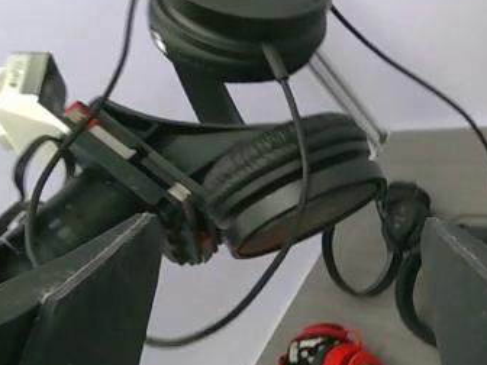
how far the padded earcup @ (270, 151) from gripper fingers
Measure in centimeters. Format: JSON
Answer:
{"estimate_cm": 5.2}
